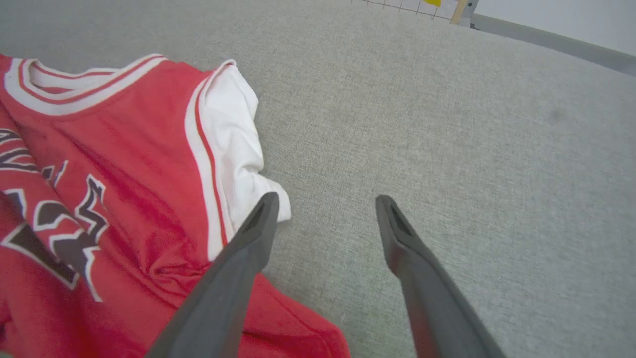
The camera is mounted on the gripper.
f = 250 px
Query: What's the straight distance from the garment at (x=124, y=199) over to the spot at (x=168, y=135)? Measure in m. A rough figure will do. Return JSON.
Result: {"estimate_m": 0.05}
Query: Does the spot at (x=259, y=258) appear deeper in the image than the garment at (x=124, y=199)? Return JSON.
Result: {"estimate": false}
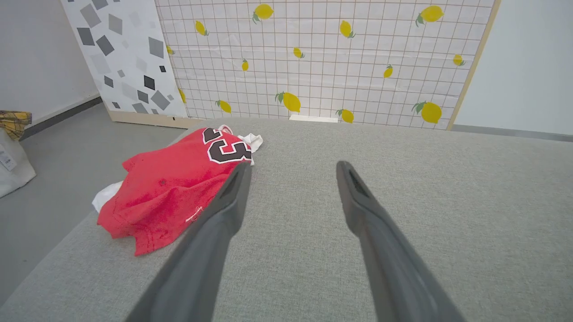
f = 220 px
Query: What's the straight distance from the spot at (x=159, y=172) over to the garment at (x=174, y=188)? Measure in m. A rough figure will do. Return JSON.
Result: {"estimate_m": 0.06}
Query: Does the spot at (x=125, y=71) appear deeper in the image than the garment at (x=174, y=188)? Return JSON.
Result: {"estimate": true}
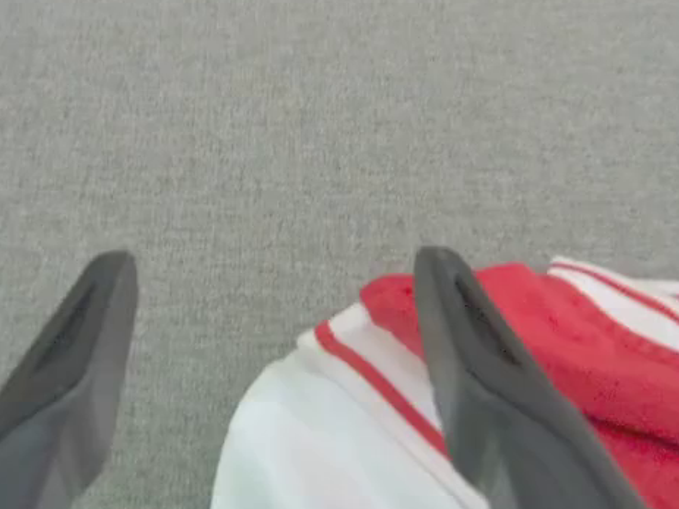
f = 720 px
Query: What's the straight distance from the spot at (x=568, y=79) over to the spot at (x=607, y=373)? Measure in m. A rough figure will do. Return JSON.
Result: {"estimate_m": 0.12}
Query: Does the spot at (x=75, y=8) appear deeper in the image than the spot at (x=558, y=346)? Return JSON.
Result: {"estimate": true}
